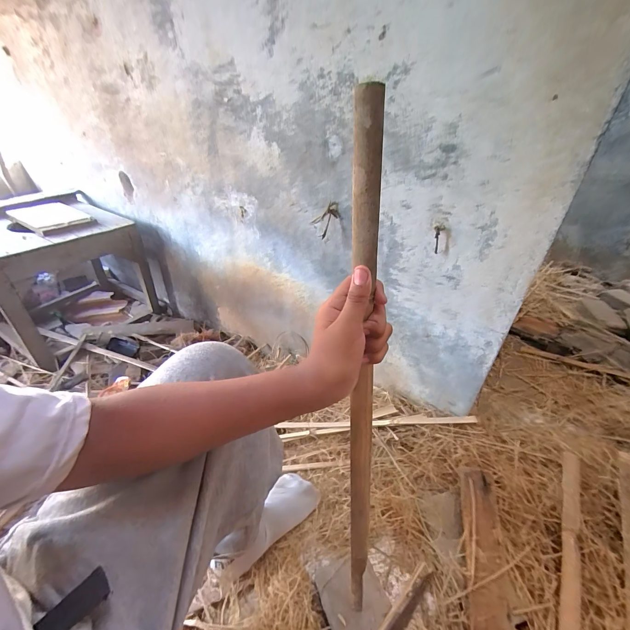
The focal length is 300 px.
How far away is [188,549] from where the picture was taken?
0.312m

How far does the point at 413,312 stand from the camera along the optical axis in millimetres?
715

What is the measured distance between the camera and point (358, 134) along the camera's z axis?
24.4 cm

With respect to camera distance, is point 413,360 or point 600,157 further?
point 600,157

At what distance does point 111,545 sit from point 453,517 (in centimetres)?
61.4

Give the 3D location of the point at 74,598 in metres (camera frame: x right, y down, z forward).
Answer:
(-0.205, 0.241, 0.253)

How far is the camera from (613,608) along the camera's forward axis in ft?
1.622

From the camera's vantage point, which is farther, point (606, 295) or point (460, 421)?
point (606, 295)

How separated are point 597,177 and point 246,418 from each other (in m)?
1.732

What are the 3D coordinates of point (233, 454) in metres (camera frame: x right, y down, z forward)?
(-0.104, 0.177, 0.377)

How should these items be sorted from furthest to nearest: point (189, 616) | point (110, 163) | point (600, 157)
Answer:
1. point (600, 157)
2. point (110, 163)
3. point (189, 616)

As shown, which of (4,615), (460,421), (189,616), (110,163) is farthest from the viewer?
(110,163)

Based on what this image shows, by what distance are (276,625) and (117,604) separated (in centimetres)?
36.1

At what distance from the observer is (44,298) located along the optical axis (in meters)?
1.233

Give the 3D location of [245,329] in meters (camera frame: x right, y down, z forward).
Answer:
(-0.259, 0.056, 1.102)

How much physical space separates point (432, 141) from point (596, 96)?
8.32 inches

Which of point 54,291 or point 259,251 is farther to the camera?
point 54,291

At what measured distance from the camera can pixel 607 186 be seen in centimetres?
127.9

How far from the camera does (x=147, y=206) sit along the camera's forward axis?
0.996 metres

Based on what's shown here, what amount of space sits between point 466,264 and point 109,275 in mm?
1431

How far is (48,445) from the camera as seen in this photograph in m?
0.234

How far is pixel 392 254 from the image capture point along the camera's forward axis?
0.665 meters

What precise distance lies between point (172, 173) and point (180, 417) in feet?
2.686
